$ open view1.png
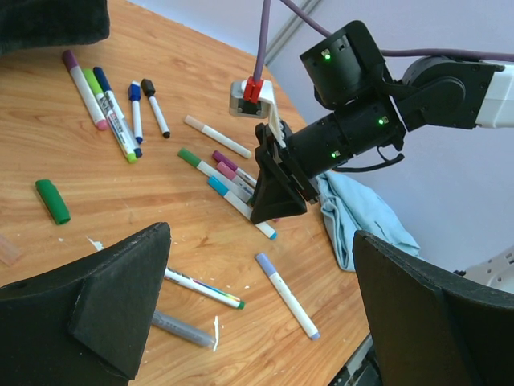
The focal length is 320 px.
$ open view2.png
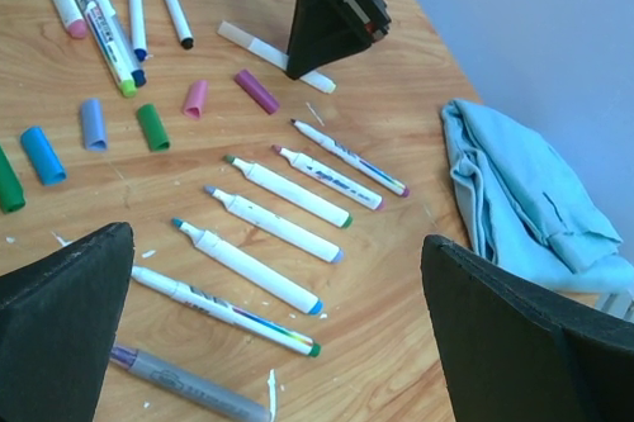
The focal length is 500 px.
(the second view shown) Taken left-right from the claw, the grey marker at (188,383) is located 4 cm left.
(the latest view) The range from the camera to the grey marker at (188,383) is 24 cm.
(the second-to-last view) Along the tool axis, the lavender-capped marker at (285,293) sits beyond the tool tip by 7 cm.
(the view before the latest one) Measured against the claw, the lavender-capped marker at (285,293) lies right.
